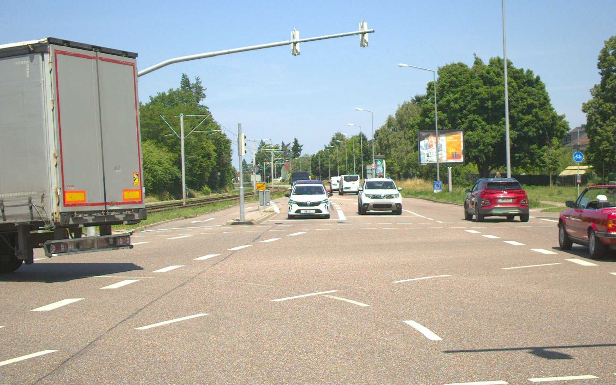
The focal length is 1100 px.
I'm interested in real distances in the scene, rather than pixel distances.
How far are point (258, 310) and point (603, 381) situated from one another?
213 inches

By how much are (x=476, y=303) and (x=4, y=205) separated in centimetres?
825

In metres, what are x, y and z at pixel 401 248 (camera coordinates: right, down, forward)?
(2.08, 1.30, 23.99)

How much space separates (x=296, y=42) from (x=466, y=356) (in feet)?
91.1

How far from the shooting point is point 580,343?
1012 centimetres

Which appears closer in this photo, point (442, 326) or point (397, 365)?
point (397, 365)

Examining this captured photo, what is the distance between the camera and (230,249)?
81.1 ft

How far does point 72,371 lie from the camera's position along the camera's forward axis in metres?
8.97

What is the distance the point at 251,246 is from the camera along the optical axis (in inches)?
1015

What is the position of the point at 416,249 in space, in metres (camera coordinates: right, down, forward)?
(2.38, 1.29, 23.57)

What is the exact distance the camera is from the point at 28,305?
555 inches

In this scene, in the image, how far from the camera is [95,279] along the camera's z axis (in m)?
18.1

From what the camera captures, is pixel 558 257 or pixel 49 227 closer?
pixel 49 227

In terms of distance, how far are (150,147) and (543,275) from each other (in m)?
6.94

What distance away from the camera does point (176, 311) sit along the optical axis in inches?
510

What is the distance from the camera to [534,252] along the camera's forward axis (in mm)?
21769

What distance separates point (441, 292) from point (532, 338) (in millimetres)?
4510

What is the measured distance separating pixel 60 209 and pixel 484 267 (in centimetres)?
715

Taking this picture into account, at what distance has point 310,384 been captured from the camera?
8277 millimetres

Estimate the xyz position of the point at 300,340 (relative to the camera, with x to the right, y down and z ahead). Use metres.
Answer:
(-0.05, 1.44, 10.45)

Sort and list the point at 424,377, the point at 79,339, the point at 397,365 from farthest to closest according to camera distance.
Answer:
the point at 79,339 → the point at 397,365 → the point at 424,377

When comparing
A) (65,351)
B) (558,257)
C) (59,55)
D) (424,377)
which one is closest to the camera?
(424,377)

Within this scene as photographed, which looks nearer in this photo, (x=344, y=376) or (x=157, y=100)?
(x=344, y=376)
